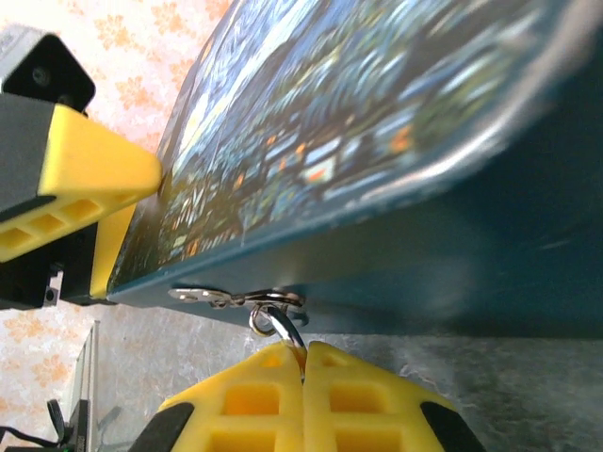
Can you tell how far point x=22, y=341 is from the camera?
60.2 cm
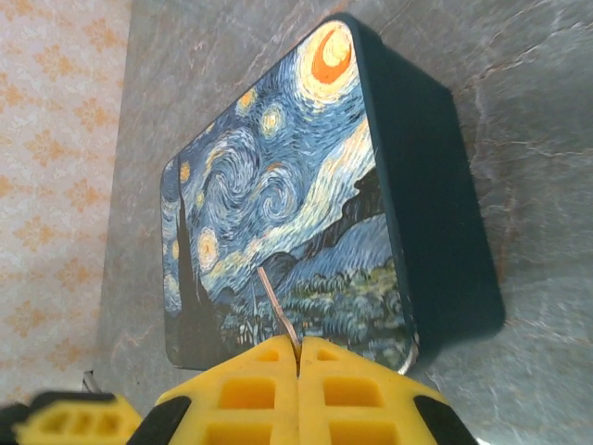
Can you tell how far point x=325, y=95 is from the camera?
13.1 cm
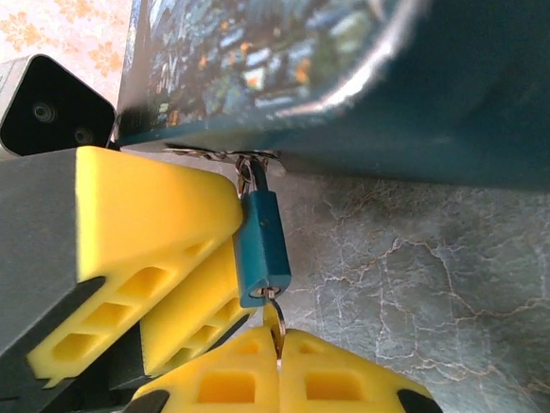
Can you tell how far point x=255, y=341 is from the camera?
8.3 cm
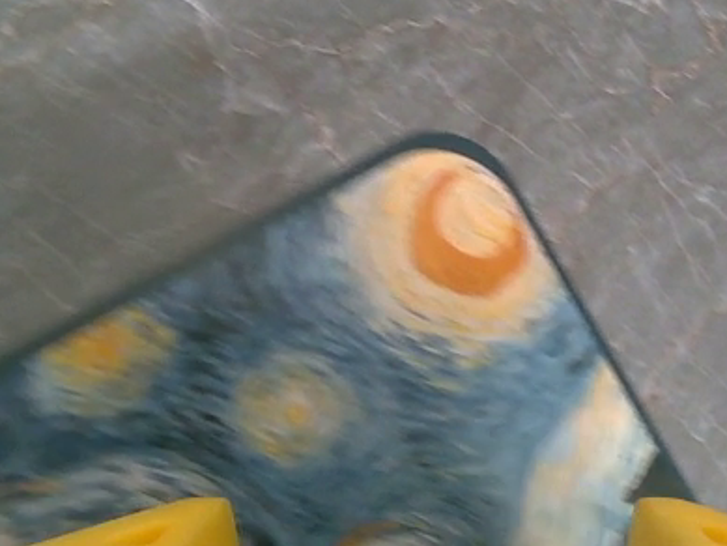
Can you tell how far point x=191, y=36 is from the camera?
18.3 cm
